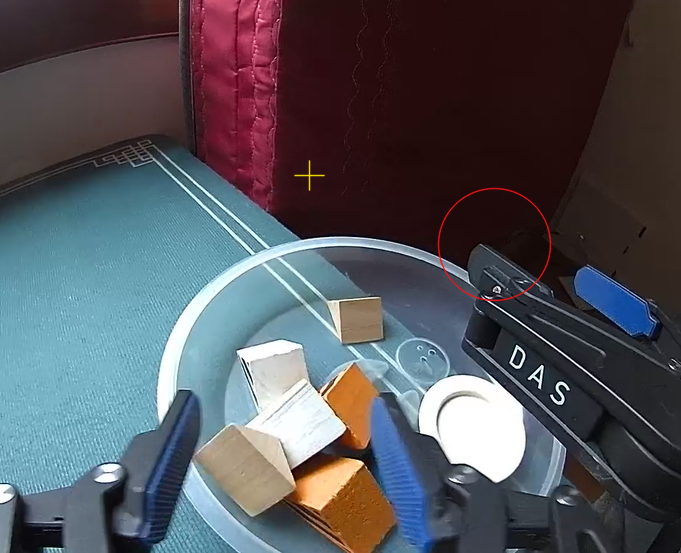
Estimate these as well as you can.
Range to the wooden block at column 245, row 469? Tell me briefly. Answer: Roughly 0.141 m from the viewpoint.
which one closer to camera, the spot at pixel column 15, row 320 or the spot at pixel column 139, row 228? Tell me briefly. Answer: Pretty sure it's the spot at pixel column 15, row 320.
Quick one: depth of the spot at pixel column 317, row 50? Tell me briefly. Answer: Estimated at 0.266 m.
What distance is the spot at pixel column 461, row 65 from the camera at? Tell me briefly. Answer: It's about 0.373 m away.
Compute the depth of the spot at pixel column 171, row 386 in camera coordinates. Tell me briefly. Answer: The camera is 0.161 m from the spot at pixel column 171, row 386.
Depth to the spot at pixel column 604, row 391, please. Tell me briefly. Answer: Somewhere near 0.069 m.
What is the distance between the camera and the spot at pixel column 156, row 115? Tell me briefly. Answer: 0.449 m from the camera.
